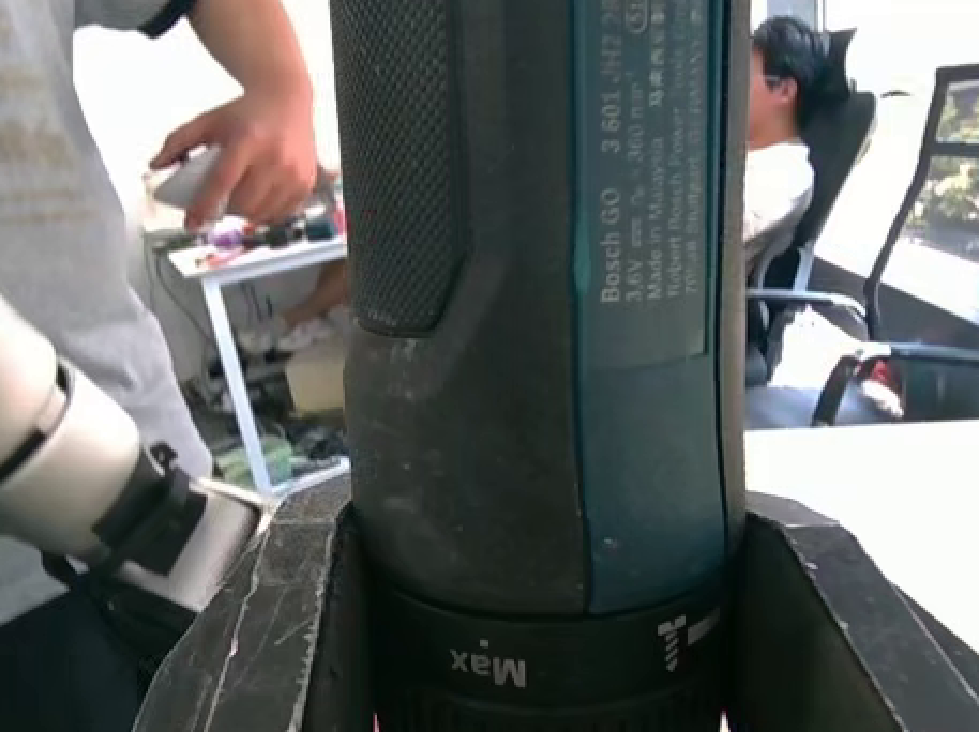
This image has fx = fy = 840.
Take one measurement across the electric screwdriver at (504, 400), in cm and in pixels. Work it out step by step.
Physical span ≈ 3.5 cm
Edges: (348, 400), (740, 400)
Apparent span = 740 − 348 = 392 px
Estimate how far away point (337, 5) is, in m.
0.069
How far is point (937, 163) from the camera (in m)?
1.417
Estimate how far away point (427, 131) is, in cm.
6.4
